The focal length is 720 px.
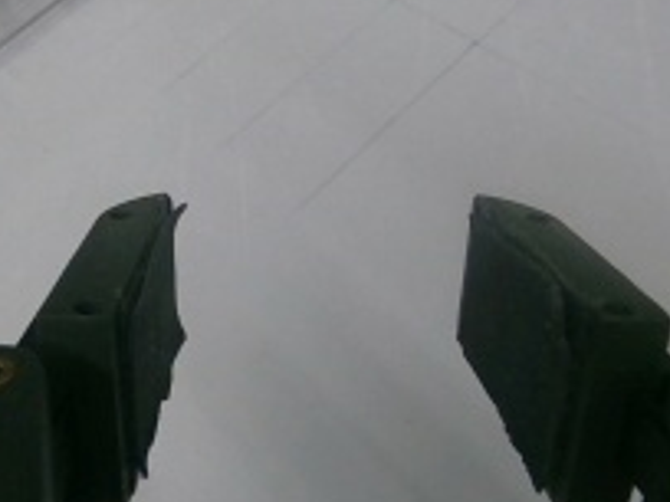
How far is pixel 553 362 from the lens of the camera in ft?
0.276

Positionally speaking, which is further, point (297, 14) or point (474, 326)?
point (297, 14)

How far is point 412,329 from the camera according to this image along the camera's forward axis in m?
0.165

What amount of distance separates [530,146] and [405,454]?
83 mm

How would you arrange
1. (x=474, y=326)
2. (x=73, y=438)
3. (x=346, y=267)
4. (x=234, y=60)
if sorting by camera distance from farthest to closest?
(x=234, y=60) > (x=346, y=267) > (x=474, y=326) > (x=73, y=438)

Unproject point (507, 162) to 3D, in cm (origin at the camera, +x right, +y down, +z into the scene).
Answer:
(4.2, -2.2, 18.3)

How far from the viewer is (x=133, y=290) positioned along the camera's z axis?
8.2cm

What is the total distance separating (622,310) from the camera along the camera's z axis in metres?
0.080

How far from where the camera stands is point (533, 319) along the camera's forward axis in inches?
3.50

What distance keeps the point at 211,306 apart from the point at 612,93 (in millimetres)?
116

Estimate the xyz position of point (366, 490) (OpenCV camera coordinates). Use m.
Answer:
(0.006, 0.049, 0.149)

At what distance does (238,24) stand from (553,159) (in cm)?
10.2

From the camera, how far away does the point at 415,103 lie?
7.66 inches

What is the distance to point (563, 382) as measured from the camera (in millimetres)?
82

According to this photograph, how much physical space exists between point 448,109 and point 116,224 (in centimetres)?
11.9

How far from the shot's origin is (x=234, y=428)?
158 millimetres

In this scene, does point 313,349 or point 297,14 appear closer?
point 313,349

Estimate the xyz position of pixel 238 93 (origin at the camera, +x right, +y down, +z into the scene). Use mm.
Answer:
(-28, -46, 204)

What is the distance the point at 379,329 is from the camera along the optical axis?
165mm

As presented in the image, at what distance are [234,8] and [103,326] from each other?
0.557 feet

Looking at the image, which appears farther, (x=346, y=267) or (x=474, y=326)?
(x=346, y=267)

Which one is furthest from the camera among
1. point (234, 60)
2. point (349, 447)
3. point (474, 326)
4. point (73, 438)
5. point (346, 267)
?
point (234, 60)

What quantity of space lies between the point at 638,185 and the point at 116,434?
143 millimetres
